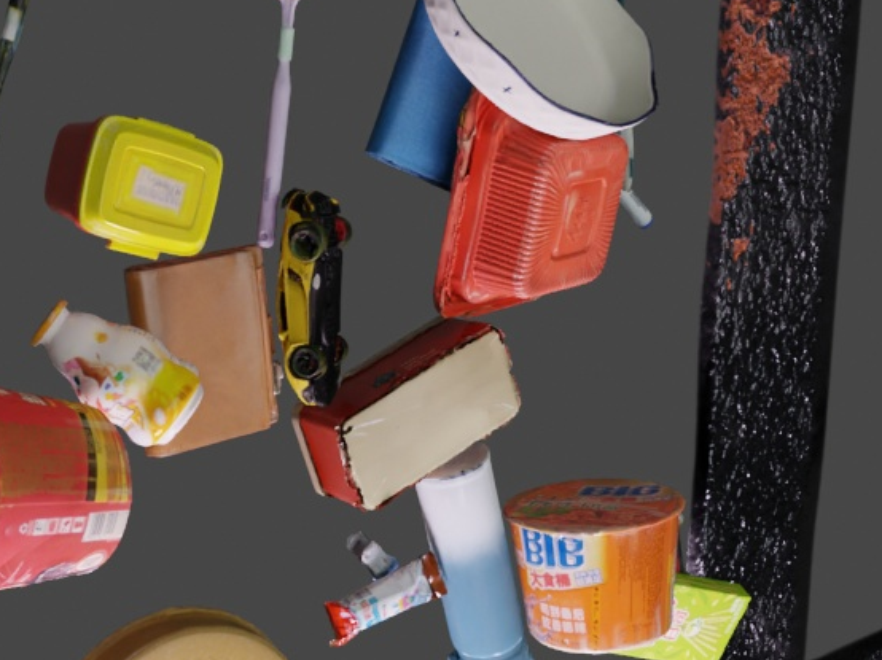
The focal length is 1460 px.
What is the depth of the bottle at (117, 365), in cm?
93.5
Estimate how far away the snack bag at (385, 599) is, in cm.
115.2
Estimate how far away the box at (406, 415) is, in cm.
110.9
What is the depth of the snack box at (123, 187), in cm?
91.1
